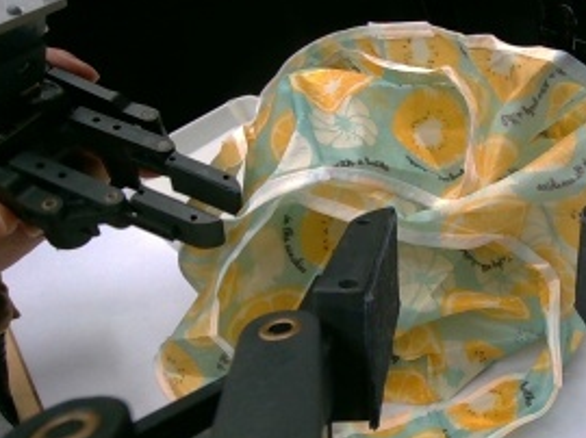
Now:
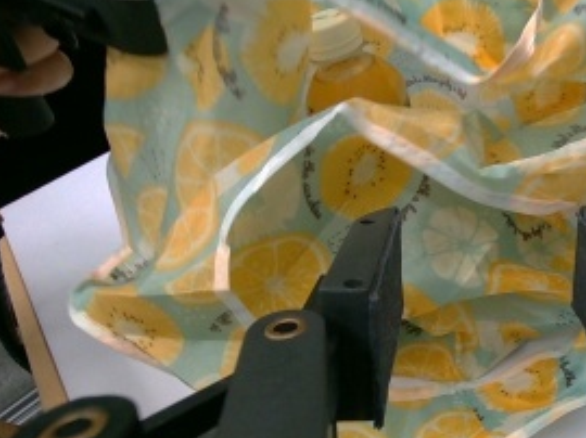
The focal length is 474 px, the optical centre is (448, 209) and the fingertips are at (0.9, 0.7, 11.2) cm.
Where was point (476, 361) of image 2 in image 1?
[446, 381]
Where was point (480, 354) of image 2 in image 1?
[449, 374]
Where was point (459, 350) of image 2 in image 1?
[431, 372]
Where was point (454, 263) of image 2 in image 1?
[412, 292]
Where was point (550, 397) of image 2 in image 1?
[511, 416]
